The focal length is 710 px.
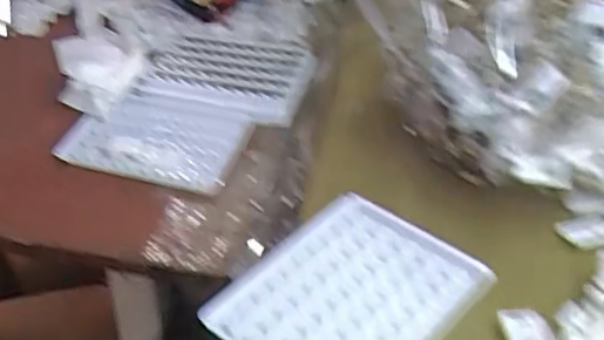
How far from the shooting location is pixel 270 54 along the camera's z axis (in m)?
0.61

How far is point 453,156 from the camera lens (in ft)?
1.46

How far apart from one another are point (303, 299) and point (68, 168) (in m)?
0.24

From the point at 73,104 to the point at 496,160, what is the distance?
1.101ft

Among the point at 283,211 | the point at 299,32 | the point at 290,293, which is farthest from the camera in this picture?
the point at 299,32

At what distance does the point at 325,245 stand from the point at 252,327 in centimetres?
7.2

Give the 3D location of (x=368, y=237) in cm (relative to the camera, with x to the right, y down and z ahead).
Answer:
(3.7, 3.8, 40.7)

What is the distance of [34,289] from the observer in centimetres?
100.7

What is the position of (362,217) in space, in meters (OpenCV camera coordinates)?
(0.035, 0.028, 0.416)

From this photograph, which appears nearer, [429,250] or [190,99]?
[429,250]

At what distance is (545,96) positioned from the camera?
0.38 m

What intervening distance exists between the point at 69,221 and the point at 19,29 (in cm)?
29.0

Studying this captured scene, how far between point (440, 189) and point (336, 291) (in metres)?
0.12

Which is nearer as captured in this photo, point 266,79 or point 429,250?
point 429,250

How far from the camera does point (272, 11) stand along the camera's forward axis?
0.68 m

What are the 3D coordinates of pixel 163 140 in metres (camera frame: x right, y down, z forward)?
(-0.108, -0.023, 0.545)

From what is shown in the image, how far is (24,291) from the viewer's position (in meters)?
1.02

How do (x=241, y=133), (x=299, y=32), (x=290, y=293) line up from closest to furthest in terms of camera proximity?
(x=290, y=293) → (x=241, y=133) → (x=299, y=32)

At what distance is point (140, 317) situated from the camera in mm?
593

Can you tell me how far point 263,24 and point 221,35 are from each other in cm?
5.8

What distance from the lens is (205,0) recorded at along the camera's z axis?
65.3cm

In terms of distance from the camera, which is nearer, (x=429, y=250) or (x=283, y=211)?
(x=429, y=250)

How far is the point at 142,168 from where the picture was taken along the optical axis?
50.8 cm
